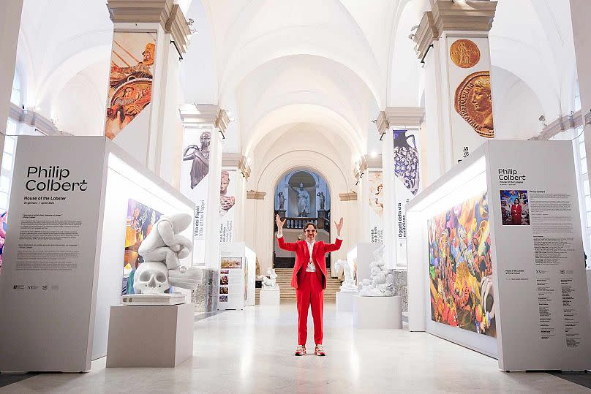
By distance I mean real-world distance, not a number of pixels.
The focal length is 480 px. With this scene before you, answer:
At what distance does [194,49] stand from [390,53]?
5221 millimetres

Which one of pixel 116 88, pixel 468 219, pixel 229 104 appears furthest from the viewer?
pixel 229 104

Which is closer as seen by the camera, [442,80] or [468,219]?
[468,219]

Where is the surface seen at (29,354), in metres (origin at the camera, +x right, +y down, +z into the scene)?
(-2.43, 1.44, 4.41)

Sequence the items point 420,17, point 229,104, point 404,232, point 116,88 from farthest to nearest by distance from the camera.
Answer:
point 229,104 > point 404,232 > point 420,17 > point 116,88

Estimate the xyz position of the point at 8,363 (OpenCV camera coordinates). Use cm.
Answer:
(-261, 152, 438)

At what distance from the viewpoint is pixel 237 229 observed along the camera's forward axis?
19406mm

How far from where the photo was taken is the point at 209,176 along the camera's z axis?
1328cm

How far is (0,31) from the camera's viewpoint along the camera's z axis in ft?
12.8

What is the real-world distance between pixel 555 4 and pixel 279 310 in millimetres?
11500

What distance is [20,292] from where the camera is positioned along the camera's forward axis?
4520 mm

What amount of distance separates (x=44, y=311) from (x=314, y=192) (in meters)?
30.5

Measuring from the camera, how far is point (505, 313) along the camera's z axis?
4.68 metres

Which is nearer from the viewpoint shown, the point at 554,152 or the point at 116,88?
the point at 554,152

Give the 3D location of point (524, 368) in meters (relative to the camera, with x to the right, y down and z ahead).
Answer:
(2.17, 1.62, 4.57)

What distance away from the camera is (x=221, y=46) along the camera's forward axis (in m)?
13.6

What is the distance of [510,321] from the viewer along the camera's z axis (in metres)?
4.66

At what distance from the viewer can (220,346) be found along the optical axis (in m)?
6.32

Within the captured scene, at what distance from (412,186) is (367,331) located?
18.2ft

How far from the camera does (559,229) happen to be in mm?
4836

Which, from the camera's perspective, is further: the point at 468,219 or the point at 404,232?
the point at 404,232

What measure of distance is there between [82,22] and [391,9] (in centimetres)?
846

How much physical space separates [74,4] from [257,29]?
16.5 feet
